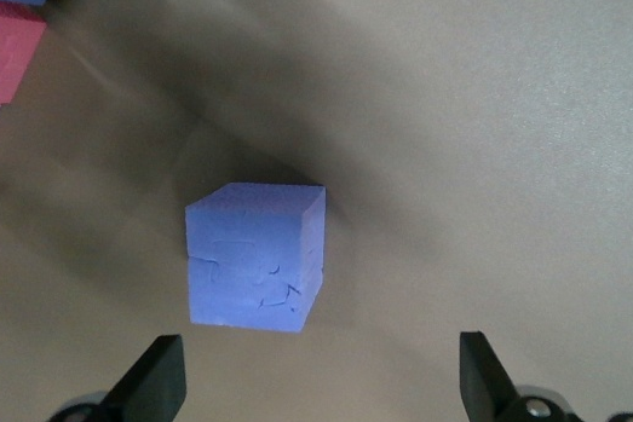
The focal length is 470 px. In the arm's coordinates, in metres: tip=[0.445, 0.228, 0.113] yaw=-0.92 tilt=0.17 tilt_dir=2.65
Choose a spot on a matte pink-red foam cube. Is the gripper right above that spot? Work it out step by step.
Matte pink-red foam cube: pixel (3, 30)
Spot straight below the gripper: (364, 232)
Offset right in the picture ≈ -0.195 m
Offset up in the picture ≈ 0.118 m
Picture right, in the arm's axes = (cos(yaw), sin(yaw)) = (cos(-0.92), sin(-0.92)) = (0.606, -0.796)
Picture up, in the arm's axes = (-sin(yaw), cos(yaw)) = (0.796, 0.606)
Move = offset right * picture right + offset up * picture up = -0.195 * (0.606, -0.796) + 0.118 * (0.796, 0.606) = (-0.024, 0.227) m
Goal = tip + move = (0.445, 0.228) + (-0.024, 0.227) = (0.421, 0.455) m
Length of the move = sqrt((-0.024)^2 + 0.227^2) = 0.228 m
Lined up (within 0.02 m)? 0.228 >= 0.02, so no
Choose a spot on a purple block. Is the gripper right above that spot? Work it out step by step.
Purple block: pixel (255, 233)
Spot straight below the gripper: (364, 232)
Offset right in the picture ≈ -0.045 m
Offset up in the picture ≈ 0.017 m
Picture right, in the arm's axes = (cos(yaw), sin(yaw)) = (cos(-0.92), sin(-0.92)) = (0.606, -0.796)
Picture up, in the arm's axes = (-sin(yaw), cos(yaw)) = (0.796, 0.606)
Move = offset right * picture right + offset up * picture up = -0.045 * (0.606, -0.796) + 0.017 * (0.796, 0.606) = (-0.014, 0.046) m
Goal = tip + move = (0.445, 0.228) + (-0.014, 0.046) = (0.431, 0.274) m
Length of the move = sqrt((-0.014)^2 + 0.046^2) = 0.048 m
Lined up (within 0.02 m)? 0.048 >= 0.02, so no
